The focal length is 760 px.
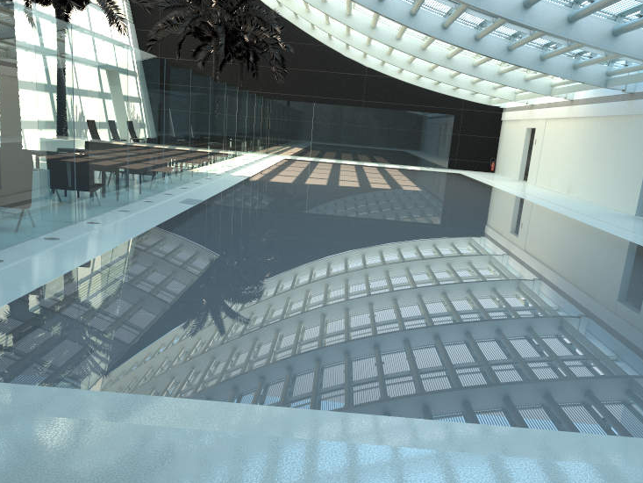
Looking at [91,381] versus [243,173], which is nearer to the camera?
[91,381]

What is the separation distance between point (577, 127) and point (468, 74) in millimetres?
4262

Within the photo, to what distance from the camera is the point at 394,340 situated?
21.3 feet

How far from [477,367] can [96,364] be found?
286 centimetres

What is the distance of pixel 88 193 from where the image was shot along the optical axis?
39.1 feet

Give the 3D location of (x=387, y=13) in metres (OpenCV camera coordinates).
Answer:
(1.81, -6.14, 22.72)

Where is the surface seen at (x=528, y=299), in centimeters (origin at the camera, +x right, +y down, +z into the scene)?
(237, 66, 880)

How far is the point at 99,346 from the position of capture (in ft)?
18.5

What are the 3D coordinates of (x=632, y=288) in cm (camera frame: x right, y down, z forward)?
(406, 61, 1008)

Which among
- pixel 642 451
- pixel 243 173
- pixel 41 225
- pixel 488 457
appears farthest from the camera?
pixel 243 173

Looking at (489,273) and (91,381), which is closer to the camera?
(91,381)

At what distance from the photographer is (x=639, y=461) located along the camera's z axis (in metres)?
4.21

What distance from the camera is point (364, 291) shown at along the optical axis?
8.43 metres

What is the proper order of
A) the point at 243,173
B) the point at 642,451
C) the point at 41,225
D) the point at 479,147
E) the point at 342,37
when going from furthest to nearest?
1. the point at 479,147
2. the point at 342,37
3. the point at 243,173
4. the point at 41,225
5. the point at 642,451

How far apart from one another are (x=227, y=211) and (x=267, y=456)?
11.3 m

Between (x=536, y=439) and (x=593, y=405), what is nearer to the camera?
(x=536, y=439)

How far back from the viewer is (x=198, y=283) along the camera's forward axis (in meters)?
8.17

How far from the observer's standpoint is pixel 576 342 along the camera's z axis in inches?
274

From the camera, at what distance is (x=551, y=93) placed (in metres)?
28.8

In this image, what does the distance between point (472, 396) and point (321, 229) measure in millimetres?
8346

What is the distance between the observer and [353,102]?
41.6 meters

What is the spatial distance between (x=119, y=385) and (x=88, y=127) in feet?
25.5

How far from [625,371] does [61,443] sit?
4.45 meters
